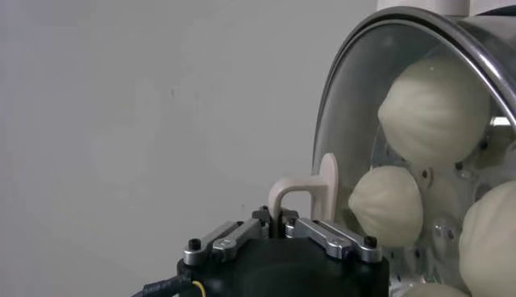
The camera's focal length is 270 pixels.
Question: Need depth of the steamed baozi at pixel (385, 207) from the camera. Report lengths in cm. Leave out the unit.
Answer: 23.2

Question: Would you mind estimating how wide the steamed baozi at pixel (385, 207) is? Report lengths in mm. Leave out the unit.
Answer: 60

